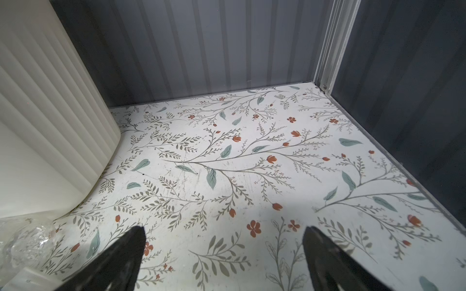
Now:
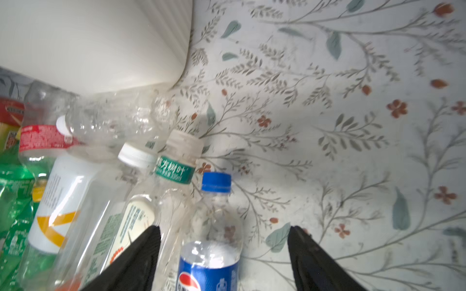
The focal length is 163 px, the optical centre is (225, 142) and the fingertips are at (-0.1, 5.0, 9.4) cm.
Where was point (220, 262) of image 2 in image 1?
out of view
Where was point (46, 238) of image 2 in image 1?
out of view
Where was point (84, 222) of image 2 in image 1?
out of view
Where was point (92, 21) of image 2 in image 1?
out of view
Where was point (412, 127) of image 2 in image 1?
[266, 246]
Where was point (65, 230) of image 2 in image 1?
out of view
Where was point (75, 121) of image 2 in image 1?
out of view
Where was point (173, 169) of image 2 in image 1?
out of view
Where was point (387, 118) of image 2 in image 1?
[247, 238]
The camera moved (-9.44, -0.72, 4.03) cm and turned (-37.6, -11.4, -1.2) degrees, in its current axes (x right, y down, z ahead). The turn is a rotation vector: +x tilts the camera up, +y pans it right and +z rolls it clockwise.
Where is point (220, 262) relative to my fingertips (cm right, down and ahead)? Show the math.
In image 1: out of view, so can't triangulate
Depth by eye ≈ 13.5 cm
Right of the camera ≈ -0.4 cm
Down from the camera ≈ 9.3 cm
Offset = (right, down, depth) - fingertips = (-0.4, 9.3, 13.5) - (-0.1, 5.0, 9.4) = (-0.3, 4.3, 4.1) cm
Between the fingers? no
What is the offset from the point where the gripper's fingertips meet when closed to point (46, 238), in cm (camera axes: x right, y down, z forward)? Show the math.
In image 1: out of view, so can't triangulate
Depth by eye ≈ 17.1 cm
Right of the camera ≈ -18.8 cm
Down from the camera ≈ 9.5 cm
Offset = (right, down, depth) - fingertips = (-18.8, 9.5, 17.1) - (-0.1, 5.0, 9.4) = (-18.7, 4.5, 7.7) cm
Between the fingers? no
